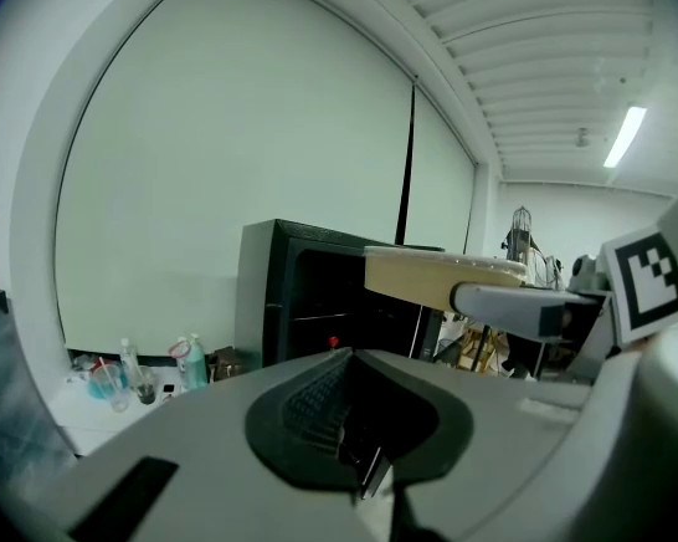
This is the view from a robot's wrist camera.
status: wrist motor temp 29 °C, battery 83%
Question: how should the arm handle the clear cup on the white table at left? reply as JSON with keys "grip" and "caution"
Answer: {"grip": "light side grip, keep it upright", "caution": "it may tip or spill, and other items stand close to it"}

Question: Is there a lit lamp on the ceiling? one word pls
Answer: Yes

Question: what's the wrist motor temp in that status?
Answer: The wrist motor temp is 29 °C.

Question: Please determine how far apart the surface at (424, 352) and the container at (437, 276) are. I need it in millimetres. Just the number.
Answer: 372

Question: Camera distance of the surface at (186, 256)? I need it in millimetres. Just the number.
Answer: 581

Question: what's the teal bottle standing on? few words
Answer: the white table

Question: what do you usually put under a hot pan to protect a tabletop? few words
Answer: a trivet or heat mat

